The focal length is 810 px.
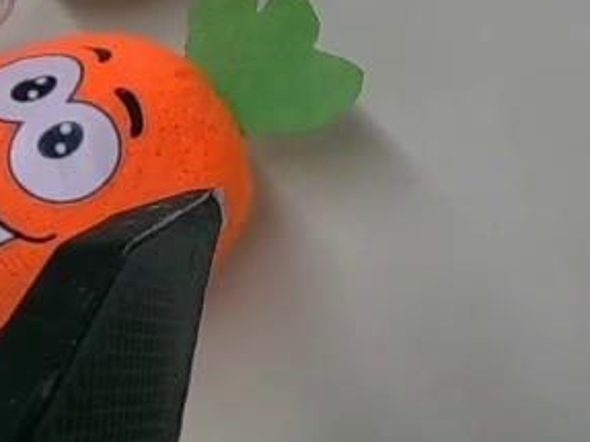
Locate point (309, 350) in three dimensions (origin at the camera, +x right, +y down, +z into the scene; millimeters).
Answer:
(4, 30, 198)

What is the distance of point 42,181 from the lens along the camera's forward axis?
0.559 feet

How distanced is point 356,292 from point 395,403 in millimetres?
28

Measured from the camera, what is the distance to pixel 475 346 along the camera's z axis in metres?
0.196

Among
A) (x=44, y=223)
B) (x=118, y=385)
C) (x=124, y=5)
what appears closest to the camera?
(x=118, y=385)

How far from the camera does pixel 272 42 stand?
7.87 inches

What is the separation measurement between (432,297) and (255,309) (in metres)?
0.043

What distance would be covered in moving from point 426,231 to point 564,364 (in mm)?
47

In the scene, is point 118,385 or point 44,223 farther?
point 44,223

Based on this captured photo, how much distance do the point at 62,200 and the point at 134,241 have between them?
0.094 metres

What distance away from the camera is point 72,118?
0.176 meters

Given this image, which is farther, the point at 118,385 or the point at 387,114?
the point at 387,114

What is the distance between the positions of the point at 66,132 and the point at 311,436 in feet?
0.277

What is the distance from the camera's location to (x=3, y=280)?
0.558ft

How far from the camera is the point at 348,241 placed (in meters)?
0.209

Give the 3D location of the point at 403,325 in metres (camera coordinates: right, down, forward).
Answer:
(0.027, 0.025, 0.200)

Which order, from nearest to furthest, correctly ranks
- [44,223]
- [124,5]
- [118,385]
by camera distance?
1. [118,385]
2. [44,223]
3. [124,5]

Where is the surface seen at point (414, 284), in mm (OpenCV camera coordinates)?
(30, 16, 204)

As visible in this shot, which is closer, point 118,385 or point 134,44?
point 118,385

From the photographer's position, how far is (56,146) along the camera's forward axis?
0.173 m

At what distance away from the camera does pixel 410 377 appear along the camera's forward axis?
19.4cm

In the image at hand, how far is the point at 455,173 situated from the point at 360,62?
0.043m

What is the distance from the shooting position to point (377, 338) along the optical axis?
7.83 inches
